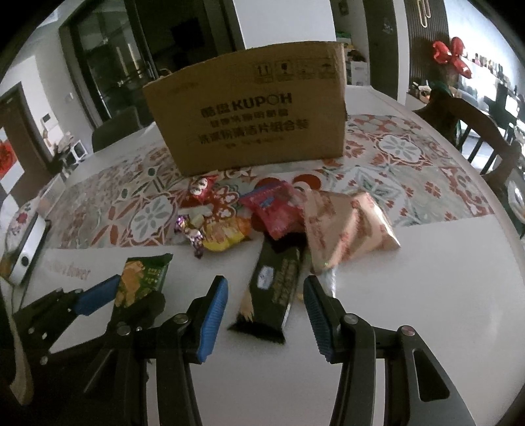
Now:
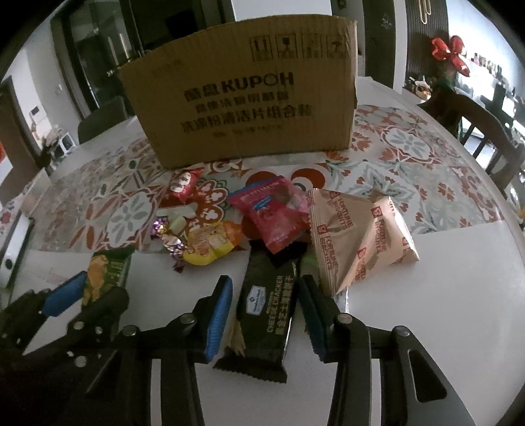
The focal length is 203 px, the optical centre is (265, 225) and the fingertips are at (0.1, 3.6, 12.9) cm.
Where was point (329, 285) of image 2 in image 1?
[319, 263]
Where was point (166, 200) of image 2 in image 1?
[187, 201]
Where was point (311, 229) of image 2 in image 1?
[304, 221]
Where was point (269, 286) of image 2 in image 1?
[276, 267]
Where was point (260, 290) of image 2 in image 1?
[269, 270]
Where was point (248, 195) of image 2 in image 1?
[256, 196]
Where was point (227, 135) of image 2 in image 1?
[238, 146]
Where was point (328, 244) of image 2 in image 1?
[318, 231]
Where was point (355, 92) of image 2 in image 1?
[345, 107]
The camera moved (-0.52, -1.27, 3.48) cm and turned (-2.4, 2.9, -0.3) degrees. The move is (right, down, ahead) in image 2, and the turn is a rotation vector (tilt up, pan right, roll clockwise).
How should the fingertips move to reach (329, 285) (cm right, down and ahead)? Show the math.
Match in image 1: (319, 263)
Lens distortion: too large to triangulate
Depth ~ 10.7 cm
Right of the camera ~ 3.6 cm
Down from the camera ~ 3.4 cm
From the fingertips = (right, down, depth) - fingertips = (3.6, 3.4, 10.7) - (0.1, 3.6, 12.9) = (3.5, -0.2, -2.2) cm
Between the fingers? maybe
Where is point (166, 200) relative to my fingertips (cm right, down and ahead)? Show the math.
Match in image 1: (187, 201)
Lens distortion: small
With the camera's turn undone = (187, 201) rotated by (2.4, -2.9, 0.3) degrees = (175, 191)
Shift in x = 175 - 166 = 9 px, too small to triangulate
Depth ~ 18.2 cm
Right of the camera ~ -9.7 cm
Down from the camera ~ -2.5 cm
From the fingertips = (right, down, depth) - fingertips = (-9.7, -2.5, 18.2) - (0.1, 3.6, 12.9) = (-9.8, -6.1, 5.3) cm
Between the fingers? no
